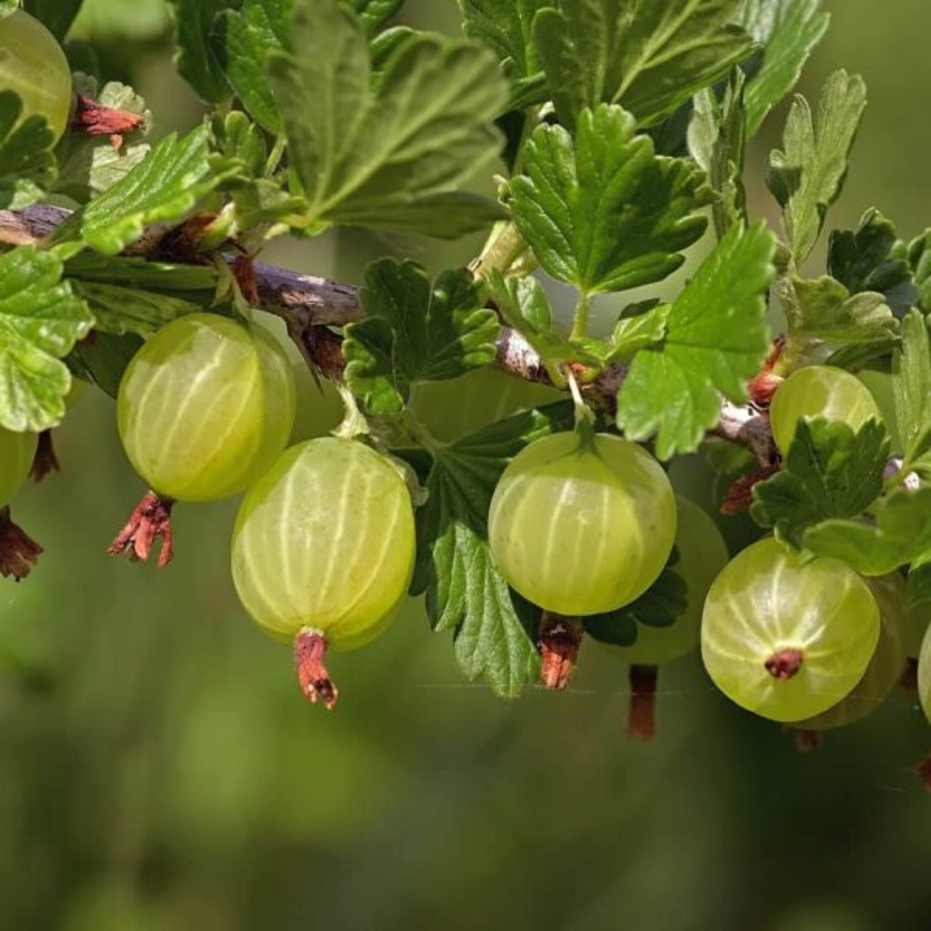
The width of the ripe gooseberry at (323, 551) is 0.7 in.
The object referred to as the ripe gooseberry at (323, 551) is roughly 1.0 in long.
The ripe gooseberry at (323, 551) is at a depth of 8.1 in.
